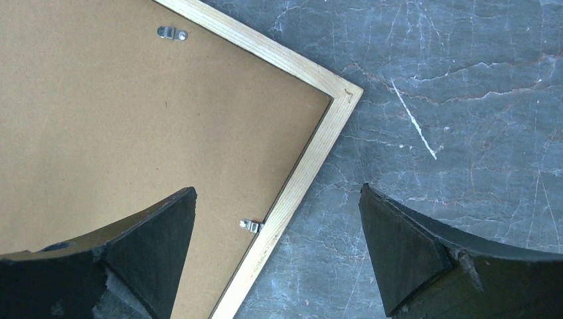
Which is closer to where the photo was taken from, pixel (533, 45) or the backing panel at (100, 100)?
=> That's pixel (533, 45).
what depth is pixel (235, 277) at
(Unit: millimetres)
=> Somewhere near 236mm.
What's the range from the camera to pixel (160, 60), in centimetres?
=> Estimated at 22.4cm.
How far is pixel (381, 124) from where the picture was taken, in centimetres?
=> Estimated at 21.7cm.
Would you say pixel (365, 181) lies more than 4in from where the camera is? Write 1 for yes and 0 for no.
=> 1
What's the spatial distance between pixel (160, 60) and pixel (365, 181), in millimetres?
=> 187mm
